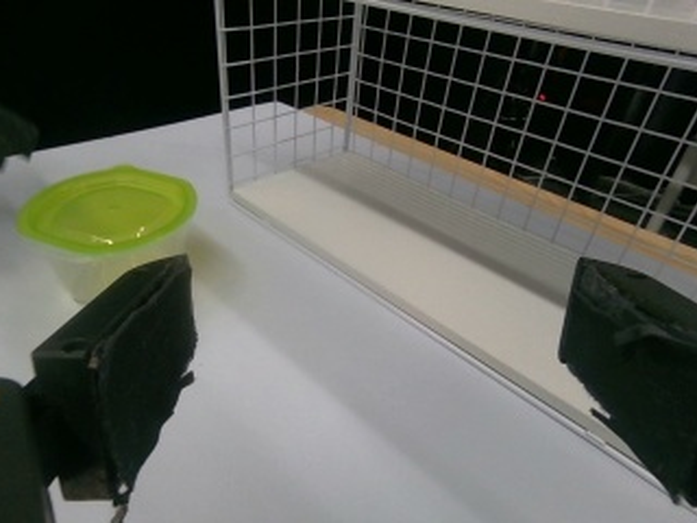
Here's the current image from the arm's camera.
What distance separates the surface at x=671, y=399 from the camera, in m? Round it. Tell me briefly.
Relative to the camera, the surface at x=671, y=399 sits at a depth of 0.07m.
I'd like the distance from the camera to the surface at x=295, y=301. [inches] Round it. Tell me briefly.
The surface at x=295, y=301 sits 13in from the camera.
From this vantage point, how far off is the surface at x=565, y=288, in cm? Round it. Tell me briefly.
Seen from the camera, the surface at x=565, y=288 lies at a depth of 35cm.
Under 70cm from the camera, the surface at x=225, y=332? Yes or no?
Yes.
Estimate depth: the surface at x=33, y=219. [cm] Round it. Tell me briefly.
In this image, the depth of the surface at x=33, y=219 is roughly 27cm.
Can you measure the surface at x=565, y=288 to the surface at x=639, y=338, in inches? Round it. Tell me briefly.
Taking depth into account, the surface at x=565, y=288 and the surface at x=639, y=338 are 12in apart.
